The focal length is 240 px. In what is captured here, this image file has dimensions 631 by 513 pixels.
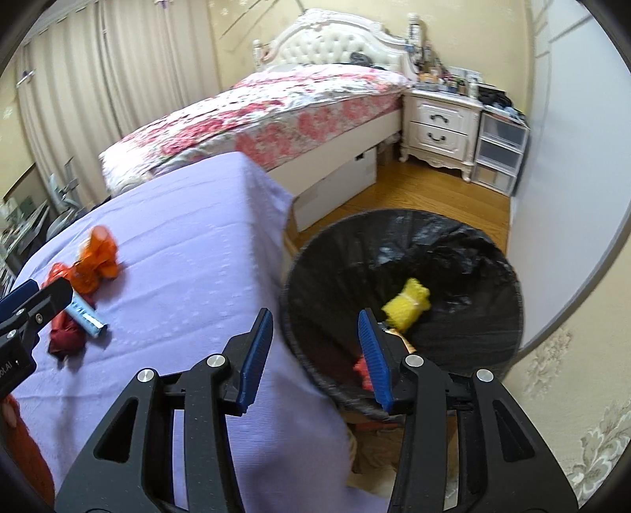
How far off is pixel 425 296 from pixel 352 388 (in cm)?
17.6

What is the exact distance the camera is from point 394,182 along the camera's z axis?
1.42m

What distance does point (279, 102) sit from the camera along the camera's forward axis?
2.470ft

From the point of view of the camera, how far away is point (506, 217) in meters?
1.10

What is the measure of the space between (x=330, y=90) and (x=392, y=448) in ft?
4.32

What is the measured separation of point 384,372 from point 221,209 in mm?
225

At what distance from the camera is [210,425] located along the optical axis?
0.05 meters

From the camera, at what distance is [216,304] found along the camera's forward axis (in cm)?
15.6

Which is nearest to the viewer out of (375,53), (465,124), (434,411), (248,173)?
(434,411)

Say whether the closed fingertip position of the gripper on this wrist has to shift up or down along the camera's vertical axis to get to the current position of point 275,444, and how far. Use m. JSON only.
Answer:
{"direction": "down", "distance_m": 0.058}

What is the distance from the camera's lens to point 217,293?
162 millimetres

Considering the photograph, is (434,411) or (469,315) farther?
(469,315)

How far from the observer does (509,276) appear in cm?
21.7

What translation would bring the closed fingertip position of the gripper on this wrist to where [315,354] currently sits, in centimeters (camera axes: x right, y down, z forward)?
(-0.2, 6.2, 9.7)

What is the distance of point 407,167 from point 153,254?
167.7 centimetres

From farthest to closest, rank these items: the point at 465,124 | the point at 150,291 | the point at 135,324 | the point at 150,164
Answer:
the point at 465,124 > the point at 150,164 > the point at 150,291 > the point at 135,324

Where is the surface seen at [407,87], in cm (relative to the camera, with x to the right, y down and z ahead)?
(57.5, -106.6, 119.8)

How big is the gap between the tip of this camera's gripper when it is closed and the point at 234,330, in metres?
0.06

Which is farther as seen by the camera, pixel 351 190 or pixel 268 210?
pixel 351 190

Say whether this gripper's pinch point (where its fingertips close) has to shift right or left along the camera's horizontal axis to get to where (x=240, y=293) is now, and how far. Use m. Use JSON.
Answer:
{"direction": "left", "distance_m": 0.053}

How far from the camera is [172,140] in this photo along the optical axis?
0.56 m

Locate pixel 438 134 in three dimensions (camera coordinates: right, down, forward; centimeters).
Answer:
(79.1, -78.0, 129.3)

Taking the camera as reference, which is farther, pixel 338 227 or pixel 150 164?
pixel 150 164

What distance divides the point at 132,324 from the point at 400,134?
5.852 feet

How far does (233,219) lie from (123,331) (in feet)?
0.48

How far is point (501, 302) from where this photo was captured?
0.22m

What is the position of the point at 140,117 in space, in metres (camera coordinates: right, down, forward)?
(-1.937, -1.516, 1.833)
